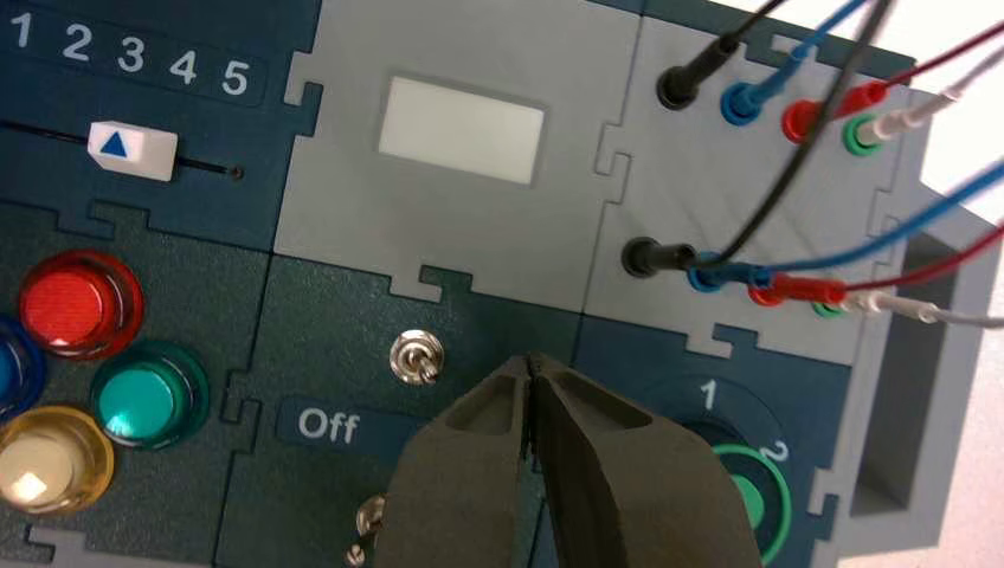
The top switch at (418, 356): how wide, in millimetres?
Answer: 17 millimetres
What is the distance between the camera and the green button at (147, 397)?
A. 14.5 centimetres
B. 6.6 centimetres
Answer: A. 14.5 centimetres
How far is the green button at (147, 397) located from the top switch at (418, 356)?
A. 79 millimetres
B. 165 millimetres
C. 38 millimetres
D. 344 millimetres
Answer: A. 79 millimetres
